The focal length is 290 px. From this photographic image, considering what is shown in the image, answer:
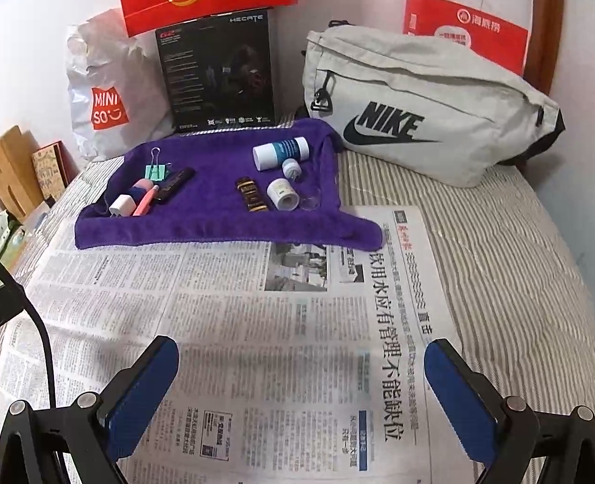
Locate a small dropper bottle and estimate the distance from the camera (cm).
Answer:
(290, 168), 37.5 cm

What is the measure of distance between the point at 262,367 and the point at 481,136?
377 millimetres

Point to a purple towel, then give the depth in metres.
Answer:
(212,223), 0.303 metres

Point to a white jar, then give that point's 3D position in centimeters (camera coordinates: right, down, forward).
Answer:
(283, 194), at (-1.5, -5.4, 32.5)

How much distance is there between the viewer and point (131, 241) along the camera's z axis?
0.32 meters

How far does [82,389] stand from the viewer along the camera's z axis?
0.630ft

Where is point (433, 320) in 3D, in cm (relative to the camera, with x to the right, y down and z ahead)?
(12.4, 7.1, 23.5)

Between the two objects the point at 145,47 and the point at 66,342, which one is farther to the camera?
the point at 145,47

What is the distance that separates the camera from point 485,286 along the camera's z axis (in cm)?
26.0

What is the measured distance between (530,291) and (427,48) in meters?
0.36

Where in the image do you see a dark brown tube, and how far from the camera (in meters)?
[253, 195], 0.353 meters

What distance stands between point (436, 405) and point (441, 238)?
0.20m

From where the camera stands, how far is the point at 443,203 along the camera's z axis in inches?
13.98

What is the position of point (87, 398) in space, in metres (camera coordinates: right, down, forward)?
(-0.063, 0.045, 0.059)

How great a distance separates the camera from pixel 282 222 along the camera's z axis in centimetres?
29.6

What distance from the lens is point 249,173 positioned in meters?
0.41

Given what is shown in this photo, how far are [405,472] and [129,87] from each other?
63.3 cm

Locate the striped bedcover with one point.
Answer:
[508,266]

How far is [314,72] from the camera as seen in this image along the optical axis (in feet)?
1.30

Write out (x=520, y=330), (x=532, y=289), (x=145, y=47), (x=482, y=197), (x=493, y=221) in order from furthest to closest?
(x=145, y=47) > (x=482, y=197) > (x=493, y=221) > (x=532, y=289) > (x=520, y=330)

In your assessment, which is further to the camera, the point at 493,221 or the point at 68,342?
the point at 493,221

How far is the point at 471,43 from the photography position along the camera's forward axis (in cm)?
34.7
